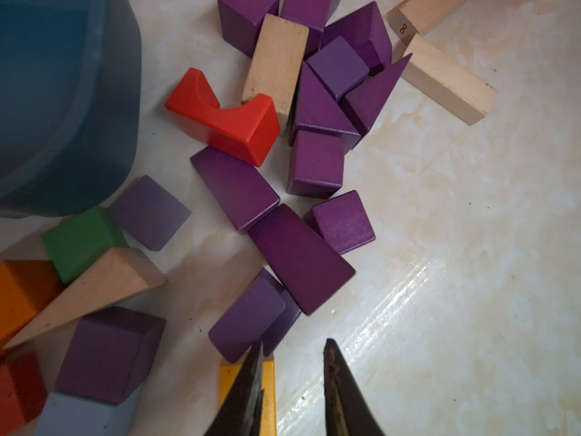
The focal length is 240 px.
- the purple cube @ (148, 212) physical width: 35 mm
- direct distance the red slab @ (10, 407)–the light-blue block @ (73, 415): 39 mm
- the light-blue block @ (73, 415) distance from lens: 106 mm
